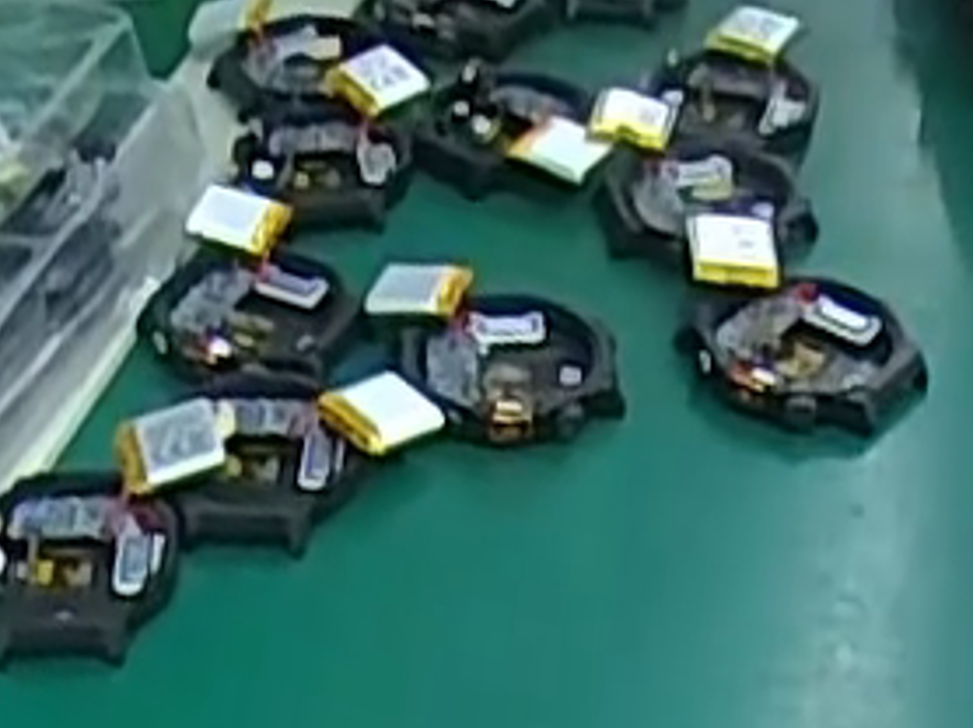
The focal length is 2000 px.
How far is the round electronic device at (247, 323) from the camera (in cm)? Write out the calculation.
Edges: (138, 316), (358, 316)
True span ≈ 5.5 cm
Span in the image = 358 - 138 = 220 px
Depth = focal length × true span / span in the image = 2000 × 5.5 / 220 = 50.0 cm
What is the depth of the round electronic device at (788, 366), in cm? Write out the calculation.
Edges: (678, 343), (927, 364)
True span ≈ 6.1 cm
Span in the image = √((927 - 678)² + (364 - 343)²) = 250 px
Depth = focal length × true span / span in the image = 2000 × 6.1 / 250 = 48.8 cm
